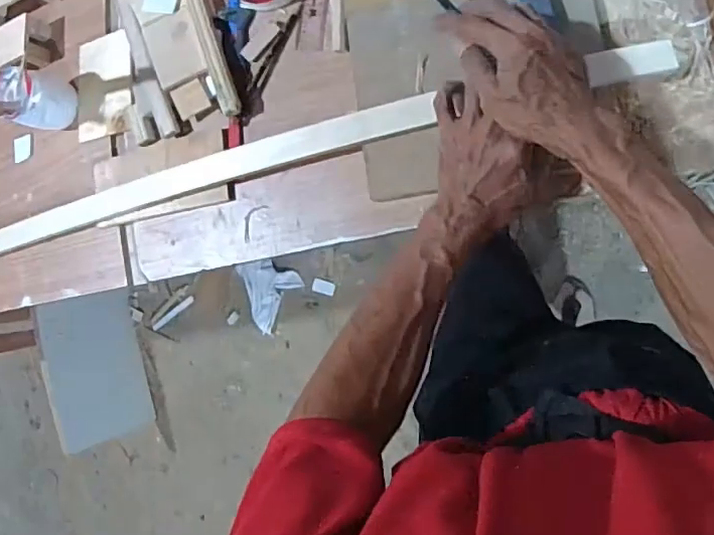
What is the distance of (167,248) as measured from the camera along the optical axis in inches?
25.55

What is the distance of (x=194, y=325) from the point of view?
1.52 meters

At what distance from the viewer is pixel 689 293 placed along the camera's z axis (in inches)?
13.60

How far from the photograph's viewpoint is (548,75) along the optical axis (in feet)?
1.35

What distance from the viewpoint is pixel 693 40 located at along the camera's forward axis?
48.8 centimetres

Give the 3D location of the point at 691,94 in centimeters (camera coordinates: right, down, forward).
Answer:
(30.6, -15.8, 49.6)

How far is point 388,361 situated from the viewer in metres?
0.43

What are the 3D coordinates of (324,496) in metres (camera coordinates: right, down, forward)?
(-0.021, 0.133, 0.343)

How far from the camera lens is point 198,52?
611mm

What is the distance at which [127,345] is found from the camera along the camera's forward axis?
4.907 ft

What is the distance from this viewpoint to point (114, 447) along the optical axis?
1.62 metres

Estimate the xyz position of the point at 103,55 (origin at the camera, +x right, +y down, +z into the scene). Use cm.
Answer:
(-31.3, -24.9, 67.6)
